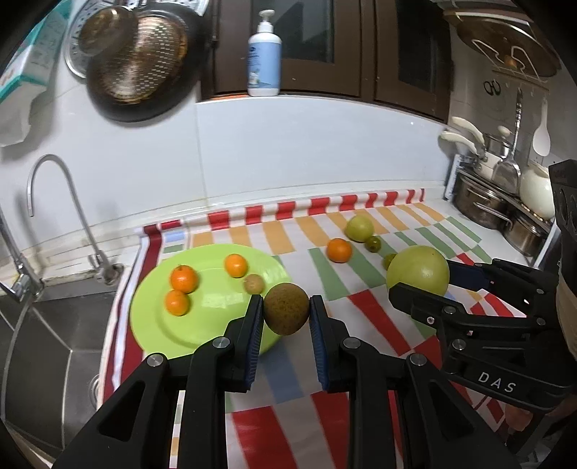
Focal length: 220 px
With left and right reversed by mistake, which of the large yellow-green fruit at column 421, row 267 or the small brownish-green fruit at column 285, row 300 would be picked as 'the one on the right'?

The small brownish-green fruit

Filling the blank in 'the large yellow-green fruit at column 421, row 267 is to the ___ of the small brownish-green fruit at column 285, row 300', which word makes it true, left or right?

Right

